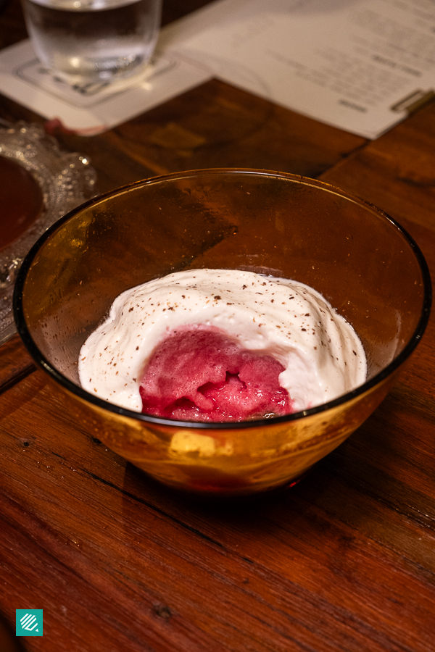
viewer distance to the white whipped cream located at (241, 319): 31 centimetres
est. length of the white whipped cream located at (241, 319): 8 centimetres
